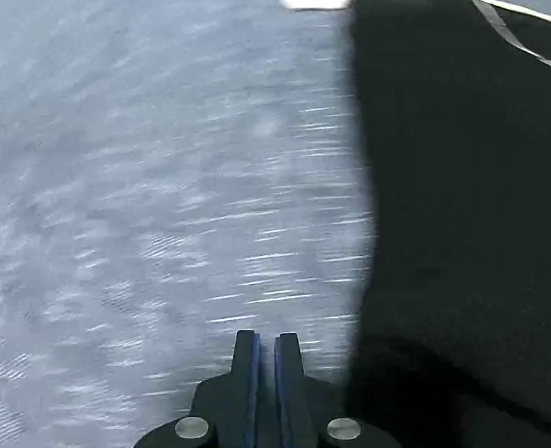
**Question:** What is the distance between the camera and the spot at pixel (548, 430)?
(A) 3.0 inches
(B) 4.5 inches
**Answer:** (B) 4.5 inches

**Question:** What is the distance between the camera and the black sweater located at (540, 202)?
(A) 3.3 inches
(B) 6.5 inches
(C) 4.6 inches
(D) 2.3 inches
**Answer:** (B) 6.5 inches

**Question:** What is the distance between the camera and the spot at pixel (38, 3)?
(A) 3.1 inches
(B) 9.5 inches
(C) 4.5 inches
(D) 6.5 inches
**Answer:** (B) 9.5 inches

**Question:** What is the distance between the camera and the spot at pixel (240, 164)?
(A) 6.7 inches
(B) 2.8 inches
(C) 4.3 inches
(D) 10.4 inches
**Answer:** (A) 6.7 inches

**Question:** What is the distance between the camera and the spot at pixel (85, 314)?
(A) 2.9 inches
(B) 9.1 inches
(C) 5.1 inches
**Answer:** (C) 5.1 inches

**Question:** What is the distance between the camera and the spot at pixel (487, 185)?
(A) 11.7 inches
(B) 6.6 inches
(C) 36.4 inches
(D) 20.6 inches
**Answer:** (B) 6.6 inches

